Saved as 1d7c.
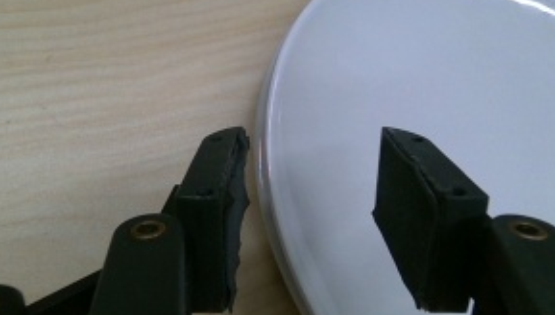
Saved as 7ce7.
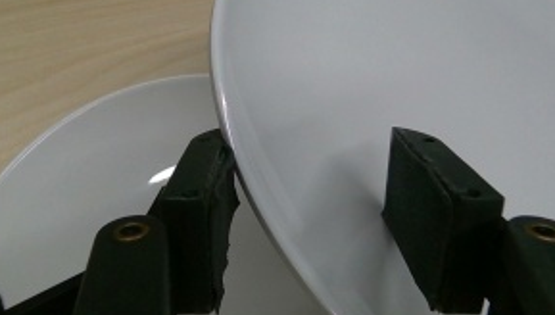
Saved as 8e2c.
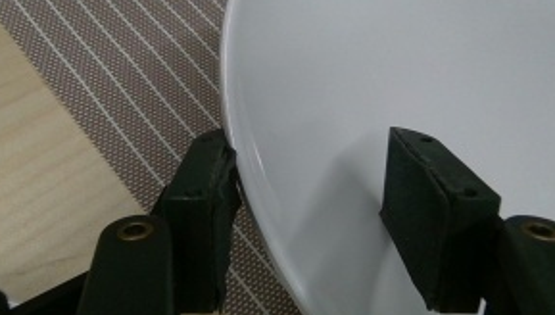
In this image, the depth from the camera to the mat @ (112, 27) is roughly 211 millimetres.
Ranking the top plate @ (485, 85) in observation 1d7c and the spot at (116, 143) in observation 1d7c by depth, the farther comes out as the top plate @ (485, 85) in observation 1d7c.
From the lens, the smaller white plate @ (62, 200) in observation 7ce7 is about 166 millimetres away.
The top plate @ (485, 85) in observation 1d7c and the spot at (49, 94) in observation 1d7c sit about 178 millimetres from each other.
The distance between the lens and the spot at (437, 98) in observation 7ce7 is 135 millimetres.
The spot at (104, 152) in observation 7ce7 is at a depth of 179 millimetres.
